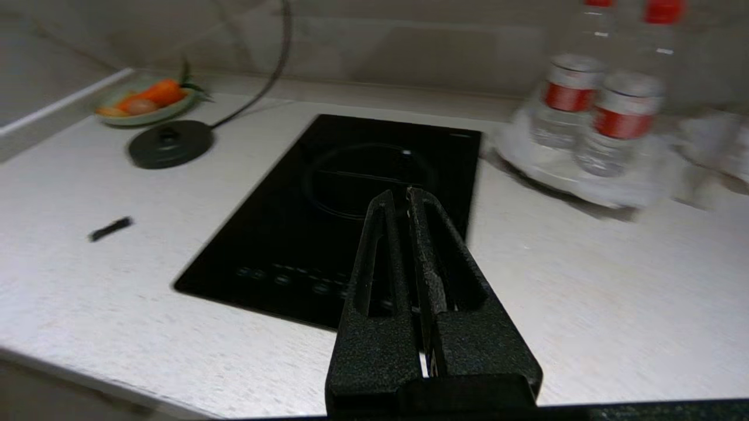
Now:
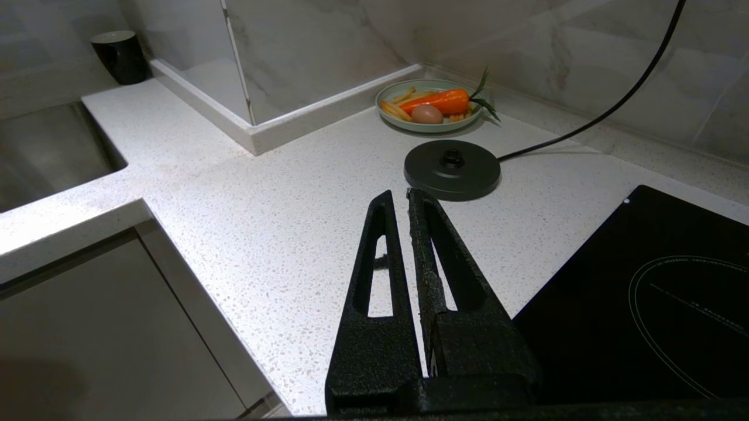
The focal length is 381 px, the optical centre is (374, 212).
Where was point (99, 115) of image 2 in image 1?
out of view
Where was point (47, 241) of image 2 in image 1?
out of view
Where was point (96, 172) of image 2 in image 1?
out of view
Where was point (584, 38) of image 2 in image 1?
[452, 30]
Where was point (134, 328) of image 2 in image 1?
hidden
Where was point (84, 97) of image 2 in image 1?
out of view
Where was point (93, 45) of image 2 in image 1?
out of view
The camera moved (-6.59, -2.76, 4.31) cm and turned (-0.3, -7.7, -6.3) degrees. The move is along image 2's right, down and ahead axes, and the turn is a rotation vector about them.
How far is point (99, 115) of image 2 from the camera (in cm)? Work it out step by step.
Match in image 1: out of view, so can't triangulate
Estimated depth ~ 74.0 cm
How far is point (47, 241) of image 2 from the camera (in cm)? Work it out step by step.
Match in image 1: out of view, so can't triangulate
Estimated depth ~ 48.6 cm
